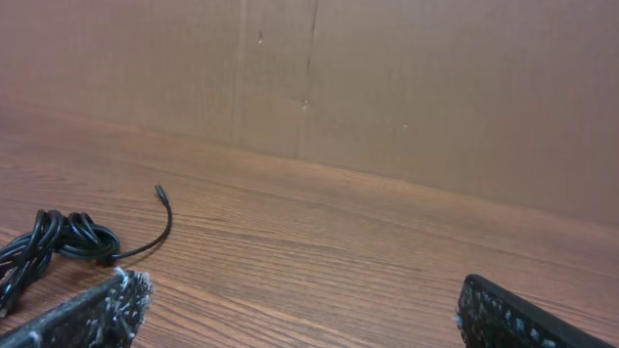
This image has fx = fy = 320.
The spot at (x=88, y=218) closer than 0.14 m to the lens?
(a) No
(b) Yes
(a) No
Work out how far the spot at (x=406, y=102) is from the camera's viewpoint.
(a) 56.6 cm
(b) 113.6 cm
(a) 56.6 cm
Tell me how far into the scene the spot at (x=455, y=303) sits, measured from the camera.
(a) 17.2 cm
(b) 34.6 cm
(b) 34.6 cm
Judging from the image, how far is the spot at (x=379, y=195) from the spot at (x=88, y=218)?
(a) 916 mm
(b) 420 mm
(b) 420 mm
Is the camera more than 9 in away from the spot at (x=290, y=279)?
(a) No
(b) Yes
(b) Yes
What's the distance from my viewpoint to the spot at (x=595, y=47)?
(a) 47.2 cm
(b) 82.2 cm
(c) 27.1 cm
(a) 47.2 cm
